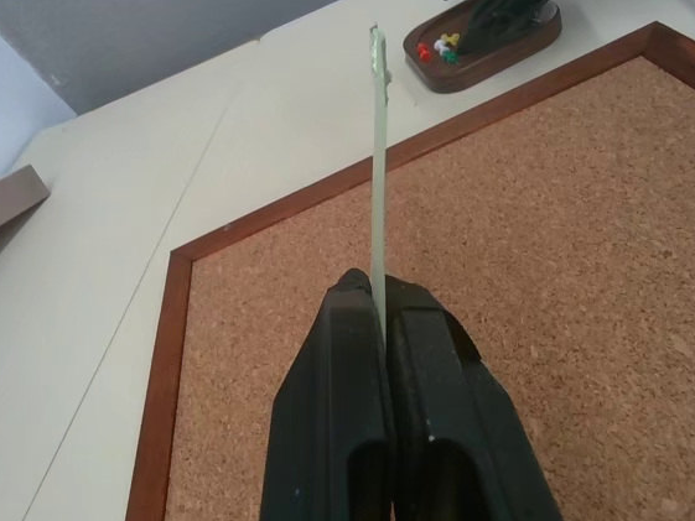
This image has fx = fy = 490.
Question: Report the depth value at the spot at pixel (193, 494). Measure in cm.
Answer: around 18.4 cm

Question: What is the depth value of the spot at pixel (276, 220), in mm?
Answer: around 274 mm

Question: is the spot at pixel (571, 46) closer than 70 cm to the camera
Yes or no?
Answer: yes

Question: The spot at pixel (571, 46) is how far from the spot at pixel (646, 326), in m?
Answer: around 0.194 m

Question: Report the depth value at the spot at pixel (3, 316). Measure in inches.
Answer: around 14.3 in

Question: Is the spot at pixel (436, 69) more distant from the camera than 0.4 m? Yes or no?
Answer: no

